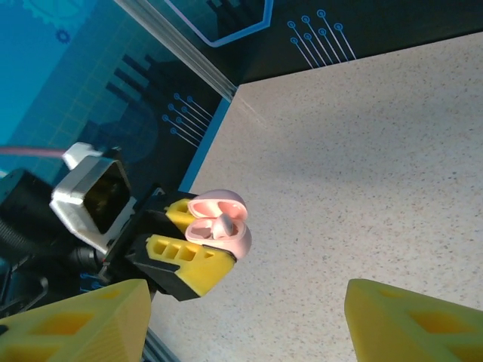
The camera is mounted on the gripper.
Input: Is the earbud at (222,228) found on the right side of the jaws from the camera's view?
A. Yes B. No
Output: B
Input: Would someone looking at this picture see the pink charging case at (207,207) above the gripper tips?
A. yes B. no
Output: A
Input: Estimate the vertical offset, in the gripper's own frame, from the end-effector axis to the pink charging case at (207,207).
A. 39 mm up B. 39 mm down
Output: B
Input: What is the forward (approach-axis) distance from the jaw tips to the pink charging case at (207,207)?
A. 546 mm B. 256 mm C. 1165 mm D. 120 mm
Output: D
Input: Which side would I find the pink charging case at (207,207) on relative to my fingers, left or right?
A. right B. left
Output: B
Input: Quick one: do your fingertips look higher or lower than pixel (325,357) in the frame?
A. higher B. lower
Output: A
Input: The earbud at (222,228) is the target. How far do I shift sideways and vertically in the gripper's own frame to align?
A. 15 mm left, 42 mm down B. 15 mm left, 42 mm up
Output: A
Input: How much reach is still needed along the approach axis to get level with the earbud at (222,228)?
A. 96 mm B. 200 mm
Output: A
